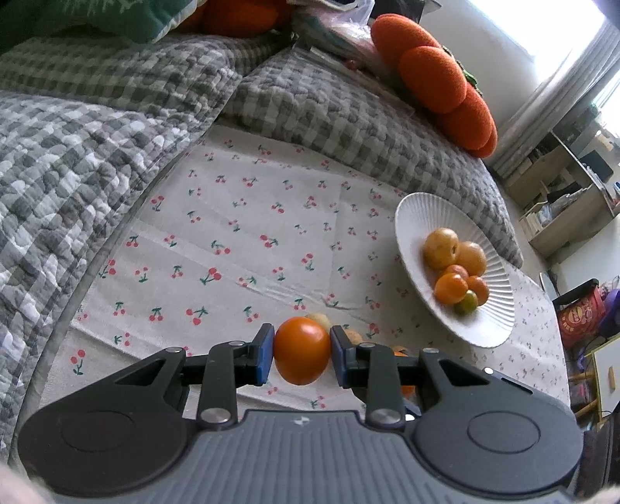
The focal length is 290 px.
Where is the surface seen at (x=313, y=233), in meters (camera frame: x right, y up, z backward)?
(0.012, 0.033, -0.296)

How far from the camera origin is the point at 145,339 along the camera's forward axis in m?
0.18

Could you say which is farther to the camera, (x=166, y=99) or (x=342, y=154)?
(x=342, y=154)

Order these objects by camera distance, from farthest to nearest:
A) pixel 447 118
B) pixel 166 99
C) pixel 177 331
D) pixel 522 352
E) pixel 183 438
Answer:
pixel 447 118 > pixel 522 352 > pixel 166 99 > pixel 177 331 > pixel 183 438

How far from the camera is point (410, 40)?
36.4 centimetres

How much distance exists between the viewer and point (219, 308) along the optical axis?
0.22m

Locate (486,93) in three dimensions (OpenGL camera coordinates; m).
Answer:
(1.498, 1.383, -1.657)

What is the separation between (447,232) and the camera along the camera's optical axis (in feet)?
1.01

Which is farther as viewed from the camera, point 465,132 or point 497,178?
point 497,178

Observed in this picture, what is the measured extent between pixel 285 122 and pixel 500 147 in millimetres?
2297

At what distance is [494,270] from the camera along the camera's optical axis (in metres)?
0.34

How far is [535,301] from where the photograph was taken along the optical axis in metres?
0.45

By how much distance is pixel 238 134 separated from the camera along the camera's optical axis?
0.33 metres

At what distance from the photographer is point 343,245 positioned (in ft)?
1.00

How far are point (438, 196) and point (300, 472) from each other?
392 mm

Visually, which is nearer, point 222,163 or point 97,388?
point 97,388

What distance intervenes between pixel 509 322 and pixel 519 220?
2.03m

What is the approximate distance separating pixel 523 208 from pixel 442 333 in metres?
2.46

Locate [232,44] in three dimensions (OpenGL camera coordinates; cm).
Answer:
(-11.1, 35.7, -35.8)

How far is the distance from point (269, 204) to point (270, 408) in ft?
0.65

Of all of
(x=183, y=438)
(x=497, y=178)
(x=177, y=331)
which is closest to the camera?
(x=183, y=438)

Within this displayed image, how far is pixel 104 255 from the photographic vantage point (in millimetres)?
199

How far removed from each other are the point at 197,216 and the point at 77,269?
123 mm
